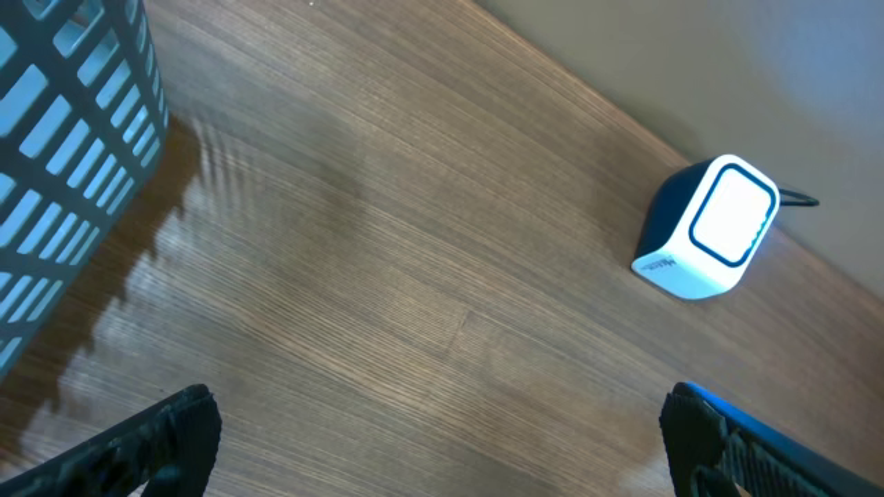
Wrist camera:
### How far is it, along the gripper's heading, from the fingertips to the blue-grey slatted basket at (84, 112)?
0.138 metres.

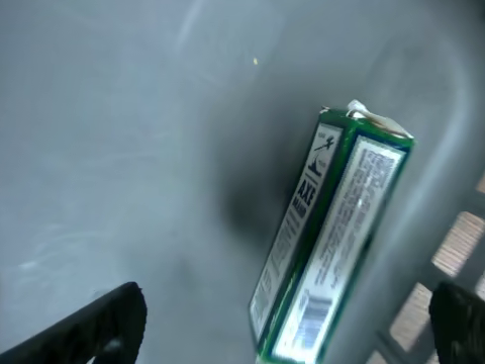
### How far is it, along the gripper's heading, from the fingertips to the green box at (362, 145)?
0.026 metres.

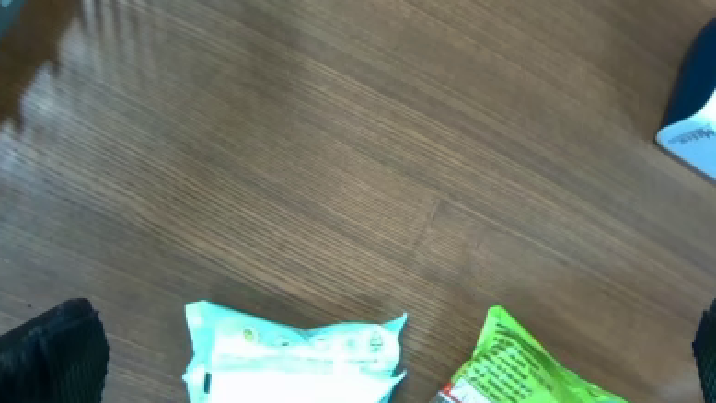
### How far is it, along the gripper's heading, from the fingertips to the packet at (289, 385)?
0.148 metres.

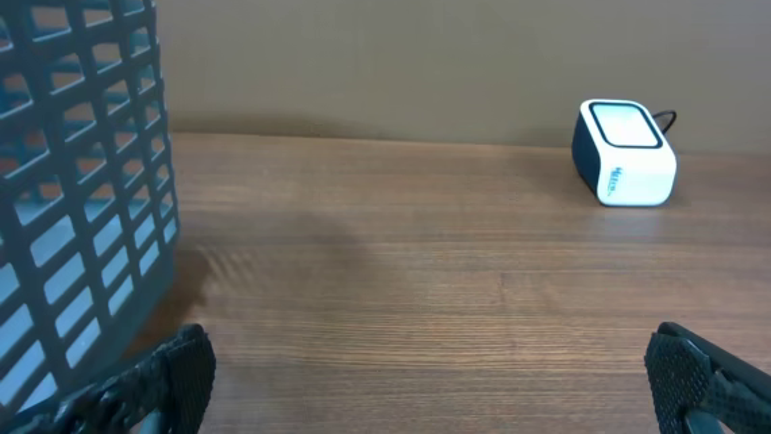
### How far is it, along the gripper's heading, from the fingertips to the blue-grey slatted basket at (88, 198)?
0.127 metres.

